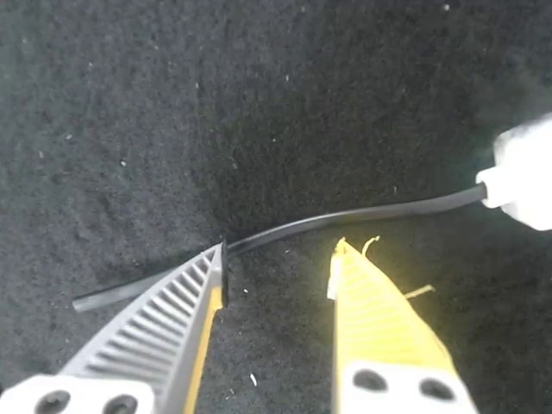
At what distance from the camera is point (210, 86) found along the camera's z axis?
0.12 meters

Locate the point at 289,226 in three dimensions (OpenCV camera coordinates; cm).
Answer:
(0.8, 0.8, 13.2)

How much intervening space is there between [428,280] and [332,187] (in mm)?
48

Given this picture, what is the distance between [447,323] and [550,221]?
0.05 meters

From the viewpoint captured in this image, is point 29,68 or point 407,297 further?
point 407,297

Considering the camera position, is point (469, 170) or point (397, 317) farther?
point (469, 170)

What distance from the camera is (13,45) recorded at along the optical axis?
11.5cm

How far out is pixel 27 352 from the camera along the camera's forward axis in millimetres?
141

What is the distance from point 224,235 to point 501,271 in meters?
0.10

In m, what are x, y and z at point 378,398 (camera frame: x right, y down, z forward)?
(0.020, 0.035, 0.070)

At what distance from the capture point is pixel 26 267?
13.3 cm

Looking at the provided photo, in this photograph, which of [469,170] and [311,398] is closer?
[469,170]

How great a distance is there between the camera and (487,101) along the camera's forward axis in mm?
122

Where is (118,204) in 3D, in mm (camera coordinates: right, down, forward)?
(-48, 1, 128)

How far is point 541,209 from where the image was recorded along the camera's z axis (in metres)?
0.11

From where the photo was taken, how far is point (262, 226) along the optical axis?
0.13 m

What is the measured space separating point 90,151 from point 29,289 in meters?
0.05

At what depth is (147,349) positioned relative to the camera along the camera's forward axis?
0.08 meters

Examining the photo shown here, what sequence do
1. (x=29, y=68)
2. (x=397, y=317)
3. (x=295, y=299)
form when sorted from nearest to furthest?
(x=397, y=317), (x=29, y=68), (x=295, y=299)

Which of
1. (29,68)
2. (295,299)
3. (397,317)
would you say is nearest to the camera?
(397,317)

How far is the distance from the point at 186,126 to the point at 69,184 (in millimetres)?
42

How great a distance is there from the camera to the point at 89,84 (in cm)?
11.8
